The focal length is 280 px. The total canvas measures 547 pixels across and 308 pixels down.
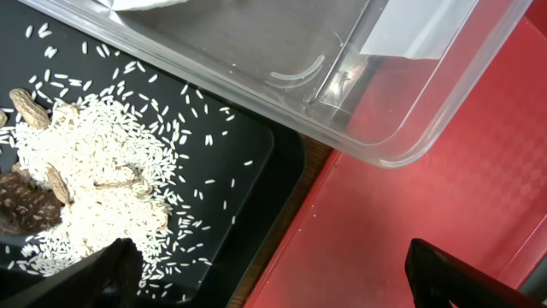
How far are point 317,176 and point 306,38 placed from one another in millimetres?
102

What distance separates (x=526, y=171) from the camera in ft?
0.908

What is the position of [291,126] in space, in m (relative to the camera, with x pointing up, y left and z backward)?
(0.011, -0.006, -0.105)

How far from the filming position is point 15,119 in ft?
0.522

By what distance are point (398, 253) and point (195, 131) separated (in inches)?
8.83

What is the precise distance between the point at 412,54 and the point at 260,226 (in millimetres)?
145

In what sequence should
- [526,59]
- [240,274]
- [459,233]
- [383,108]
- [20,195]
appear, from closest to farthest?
[383,108] → [20,195] → [240,274] → [526,59] → [459,233]

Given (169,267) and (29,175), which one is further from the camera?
(169,267)

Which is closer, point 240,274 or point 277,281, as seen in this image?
point 240,274

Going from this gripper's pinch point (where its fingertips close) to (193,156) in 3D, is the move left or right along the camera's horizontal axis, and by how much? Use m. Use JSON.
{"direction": "left", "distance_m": 0.055}

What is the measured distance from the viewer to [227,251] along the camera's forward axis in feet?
0.716

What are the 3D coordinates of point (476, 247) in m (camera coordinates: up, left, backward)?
(-0.099, -0.217, -0.295)

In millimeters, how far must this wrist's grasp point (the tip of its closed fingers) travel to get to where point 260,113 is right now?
50

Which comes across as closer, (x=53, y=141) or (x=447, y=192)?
(x=53, y=141)

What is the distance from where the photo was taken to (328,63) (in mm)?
192

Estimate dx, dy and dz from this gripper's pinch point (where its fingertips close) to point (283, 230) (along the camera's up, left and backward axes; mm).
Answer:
(-29, -9, -134)

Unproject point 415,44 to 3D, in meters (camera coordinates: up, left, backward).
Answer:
(0.053, -0.068, -0.131)

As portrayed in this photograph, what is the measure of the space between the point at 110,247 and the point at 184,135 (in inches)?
4.42

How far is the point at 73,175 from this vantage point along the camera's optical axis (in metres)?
0.170

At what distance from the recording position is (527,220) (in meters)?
0.300

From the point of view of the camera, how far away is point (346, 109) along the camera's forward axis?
201 mm

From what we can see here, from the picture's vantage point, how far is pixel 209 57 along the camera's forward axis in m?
0.174

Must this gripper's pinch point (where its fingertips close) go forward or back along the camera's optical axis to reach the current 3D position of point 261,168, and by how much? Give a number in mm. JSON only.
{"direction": "forward", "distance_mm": 112}

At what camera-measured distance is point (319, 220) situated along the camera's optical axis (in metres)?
0.235

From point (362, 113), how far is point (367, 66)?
3.3cm

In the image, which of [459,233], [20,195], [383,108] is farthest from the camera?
[459,233]

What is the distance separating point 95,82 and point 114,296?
0.433 ft
